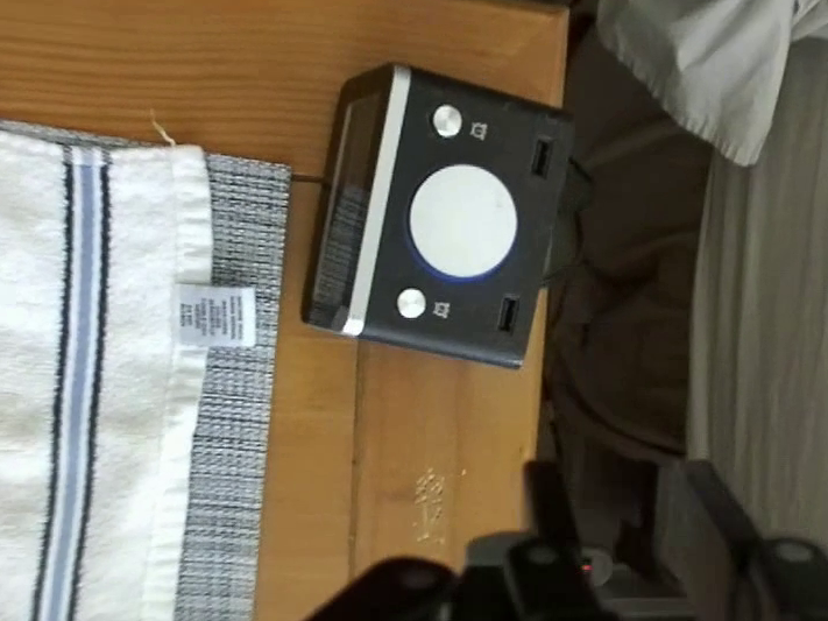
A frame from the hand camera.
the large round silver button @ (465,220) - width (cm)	3.9
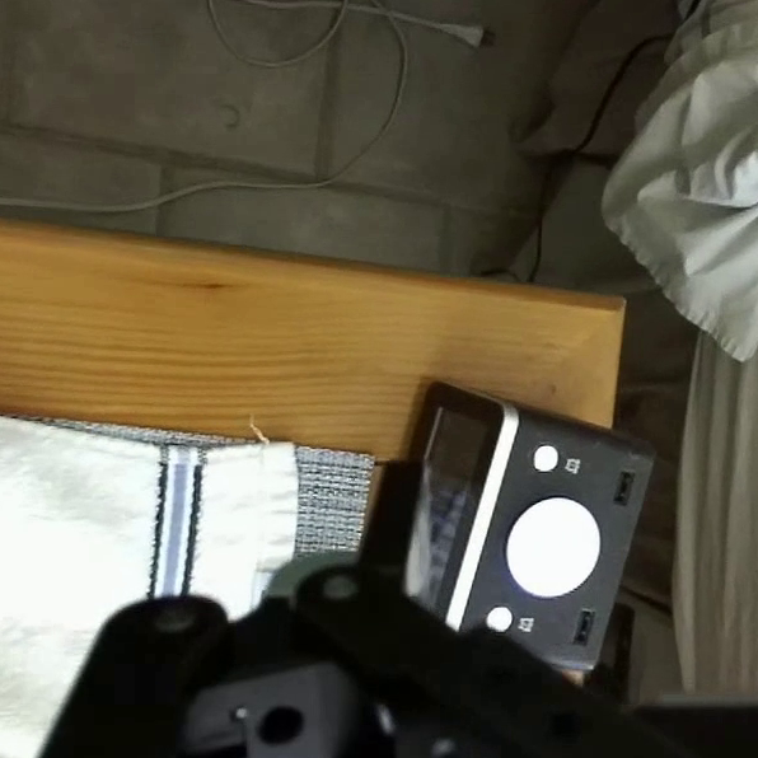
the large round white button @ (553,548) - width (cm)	3.9
